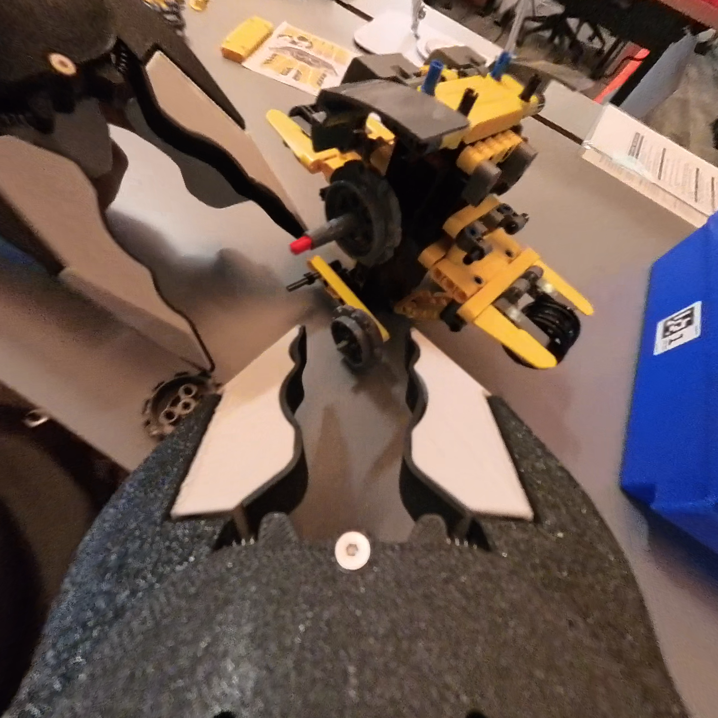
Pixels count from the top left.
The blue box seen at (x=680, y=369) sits 0.20 m from the camera.
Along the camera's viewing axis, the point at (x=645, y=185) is 0.40 m out.
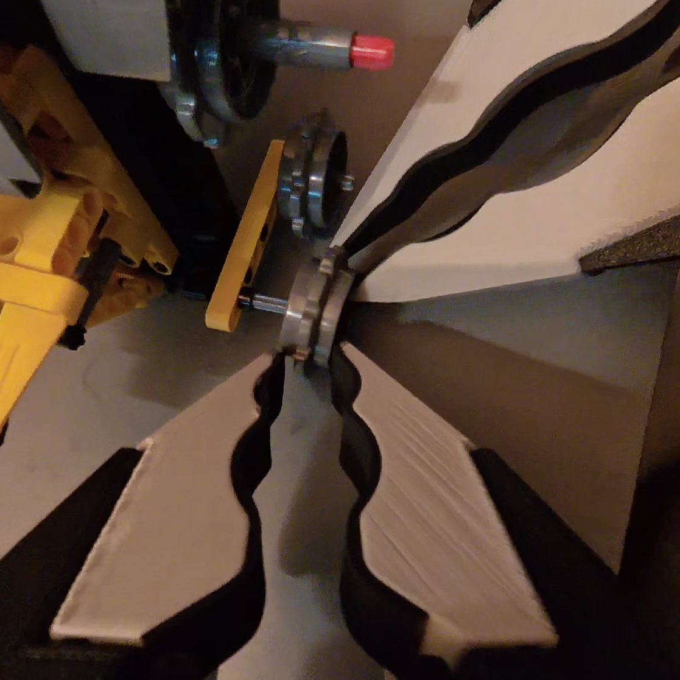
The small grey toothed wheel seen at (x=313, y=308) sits 0.14 m from the camera.
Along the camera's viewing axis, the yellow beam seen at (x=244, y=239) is 0.16 m out.
